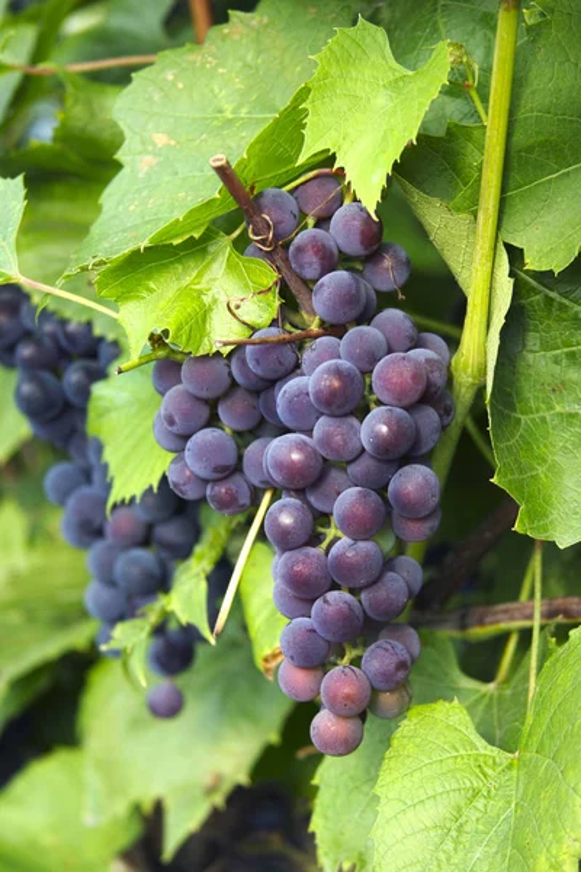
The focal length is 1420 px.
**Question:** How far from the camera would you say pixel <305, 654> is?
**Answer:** 43.6cm

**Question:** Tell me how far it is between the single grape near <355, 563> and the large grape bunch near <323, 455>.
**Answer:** 3.4cm

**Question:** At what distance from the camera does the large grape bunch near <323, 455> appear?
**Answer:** 43.4cm

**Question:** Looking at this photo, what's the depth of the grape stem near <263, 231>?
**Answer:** 44.2cm

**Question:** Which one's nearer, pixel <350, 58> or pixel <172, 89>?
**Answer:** pixel <350, 58>

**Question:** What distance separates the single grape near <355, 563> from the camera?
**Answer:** 42.8cm

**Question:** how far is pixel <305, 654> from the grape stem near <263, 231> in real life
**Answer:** 13.1cm

